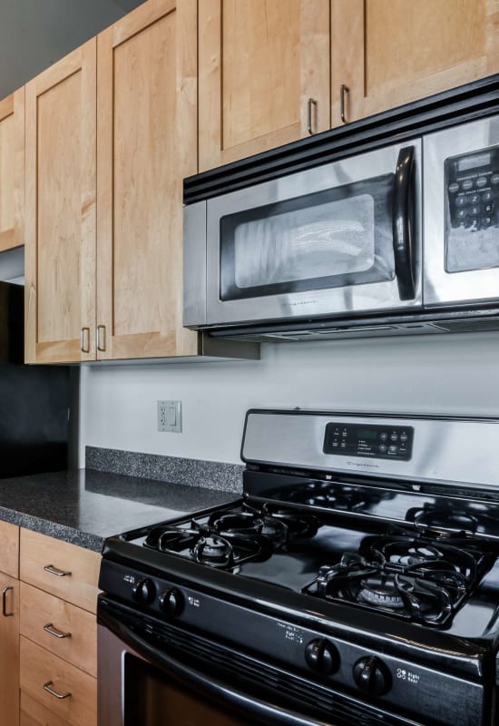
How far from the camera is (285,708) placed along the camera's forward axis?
31.5 inches

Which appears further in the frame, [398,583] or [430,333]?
[430,333]

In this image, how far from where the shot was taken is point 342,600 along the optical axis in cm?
83

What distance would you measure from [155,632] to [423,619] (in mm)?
520

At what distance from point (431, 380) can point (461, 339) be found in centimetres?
13

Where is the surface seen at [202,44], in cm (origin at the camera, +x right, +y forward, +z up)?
(-13, 143, 85)

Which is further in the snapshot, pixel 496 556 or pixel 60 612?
pixel 60 612

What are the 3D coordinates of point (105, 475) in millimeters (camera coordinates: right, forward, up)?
(-552, 2039, -433)

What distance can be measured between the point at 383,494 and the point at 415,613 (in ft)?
1.66

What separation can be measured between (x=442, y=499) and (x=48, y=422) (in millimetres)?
1590

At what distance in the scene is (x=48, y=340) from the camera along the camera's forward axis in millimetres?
1895

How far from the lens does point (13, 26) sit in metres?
2.45

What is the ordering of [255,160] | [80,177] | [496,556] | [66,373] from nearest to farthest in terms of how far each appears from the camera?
[496,556], [255,160], [80,177], [66,373]

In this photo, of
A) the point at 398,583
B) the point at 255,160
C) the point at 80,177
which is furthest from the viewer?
the point at 80,177

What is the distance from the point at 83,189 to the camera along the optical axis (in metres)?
1.77

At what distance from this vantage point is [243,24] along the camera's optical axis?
4.42ft

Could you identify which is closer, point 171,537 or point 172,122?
point 171,537

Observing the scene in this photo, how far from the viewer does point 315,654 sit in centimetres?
78

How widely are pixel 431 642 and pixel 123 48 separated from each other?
5.81 ft

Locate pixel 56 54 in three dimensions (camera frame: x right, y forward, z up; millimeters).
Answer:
(-924, 2547, 1476)

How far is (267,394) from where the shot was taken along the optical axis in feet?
5.41

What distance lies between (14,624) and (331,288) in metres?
1.27

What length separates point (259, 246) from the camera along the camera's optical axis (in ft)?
4.24
